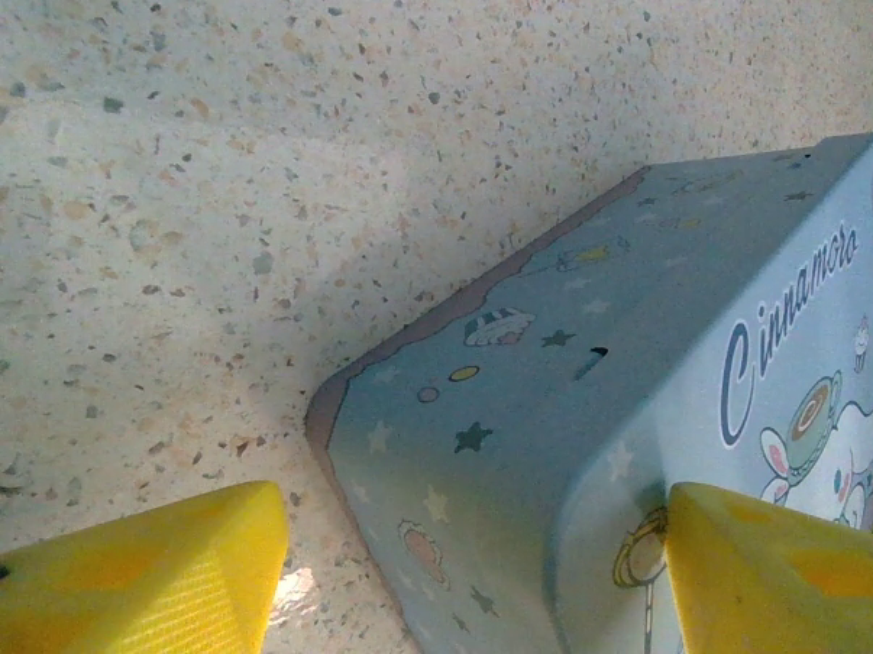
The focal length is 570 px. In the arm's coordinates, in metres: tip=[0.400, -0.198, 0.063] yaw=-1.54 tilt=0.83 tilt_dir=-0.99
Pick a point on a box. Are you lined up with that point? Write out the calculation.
Box: at (697, 329)
Where the gripper would land if lowered vertically: (470, 512)
Gap right in the image ≈ 0.036 m
Gap up in the image ≈ 0.030 m
Image right, in the arm's axes = (cos(yaw), sin(yaw)) = (cos(-1.54), sin(-1.54)) = (0.031, -1.000)
Image up, in the arm's axes = (-sin(yaw), cos(yaw)) = (1.000, 0.031)
Move = gap right × image right + gap up × image up = 0.036 × (0.031, -1.000) + 0.030 × (1.000, 0.031) = (0.031, -0.035) m
Goal = tip + move = (0.400, -0.198) + (0.031, -0.035) = (0.431, -0.233) m
Distance to move = √(0.031² + (-0.035)²) = 0.047 m
Lined up (within 0.02 m)? 0.047 ≥ 0.02, so no
